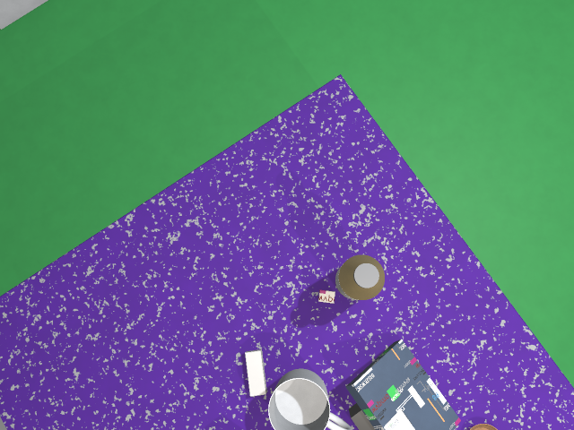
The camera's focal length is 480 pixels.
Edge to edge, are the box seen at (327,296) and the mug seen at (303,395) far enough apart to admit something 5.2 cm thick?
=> yes
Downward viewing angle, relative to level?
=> roughly 80°
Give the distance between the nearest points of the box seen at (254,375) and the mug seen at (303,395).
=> roughly 1.2 cm
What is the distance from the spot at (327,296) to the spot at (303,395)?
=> roughly 16.4 cm
